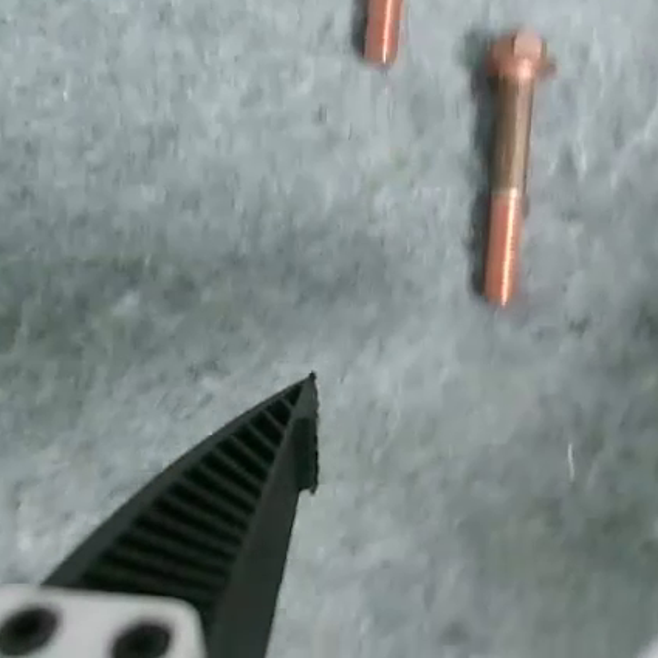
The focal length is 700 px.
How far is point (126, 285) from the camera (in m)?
0.19
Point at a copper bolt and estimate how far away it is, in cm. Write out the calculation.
Location: (520, 62)
Edges: (514, 290), (523, 32)
Size in pixels = √((523 - 514)² + (290 - 32)²) = 258 px
Real size ≈ 6.8 cm
Depth = focal length · real size / size in pixels = 700 · 6.8 / 258 = 18.4 cm
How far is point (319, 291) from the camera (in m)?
0.19
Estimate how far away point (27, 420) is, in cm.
18.1
